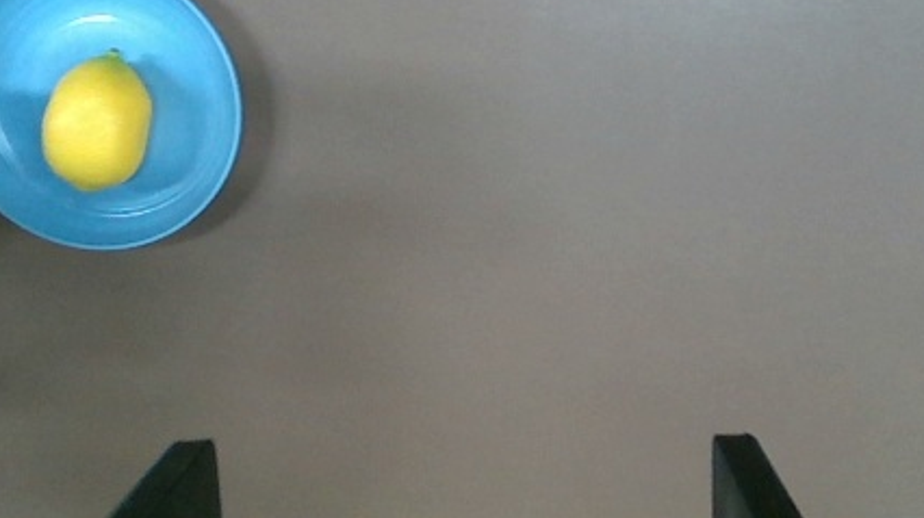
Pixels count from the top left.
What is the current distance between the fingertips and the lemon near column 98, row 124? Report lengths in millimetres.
roughly 443 millimetres

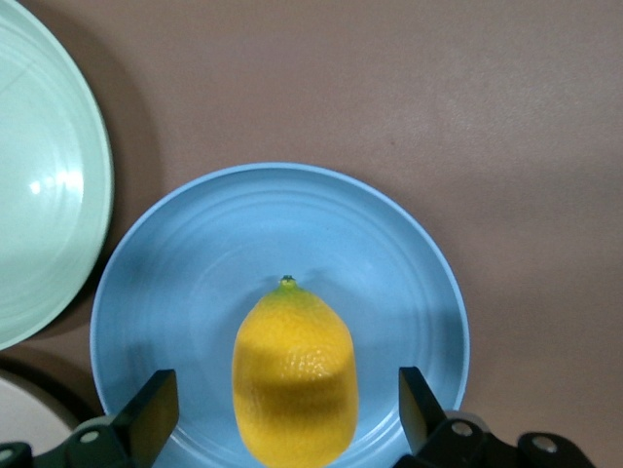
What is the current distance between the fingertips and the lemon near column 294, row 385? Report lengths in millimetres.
roughly 11 millimetres

